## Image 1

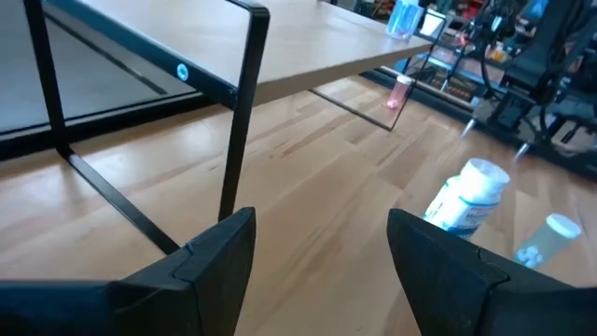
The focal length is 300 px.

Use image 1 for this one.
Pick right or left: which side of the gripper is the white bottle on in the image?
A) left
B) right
B) right
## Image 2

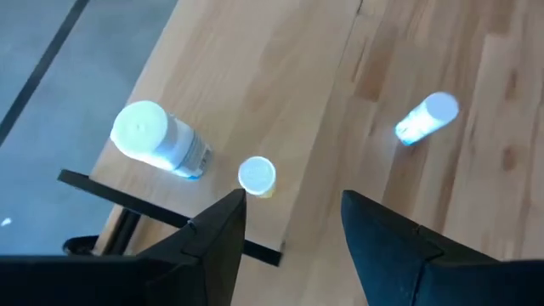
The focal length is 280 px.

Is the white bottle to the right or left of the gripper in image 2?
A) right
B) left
B) left
